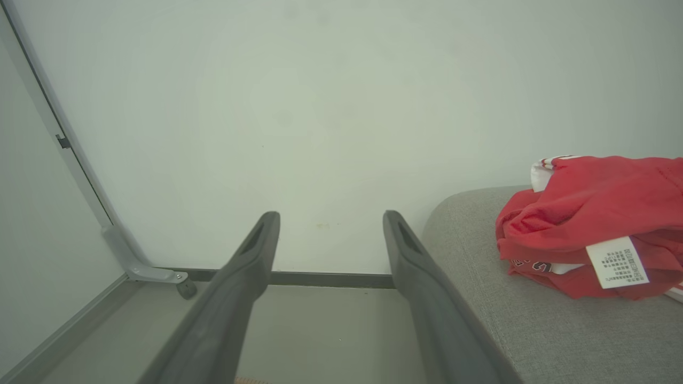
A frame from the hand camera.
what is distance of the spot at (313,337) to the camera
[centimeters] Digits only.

59.5

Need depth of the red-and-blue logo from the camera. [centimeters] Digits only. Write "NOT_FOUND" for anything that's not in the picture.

NOT_FOUND

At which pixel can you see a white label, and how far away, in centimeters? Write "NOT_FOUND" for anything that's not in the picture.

(617,263), 15.8 centimetres

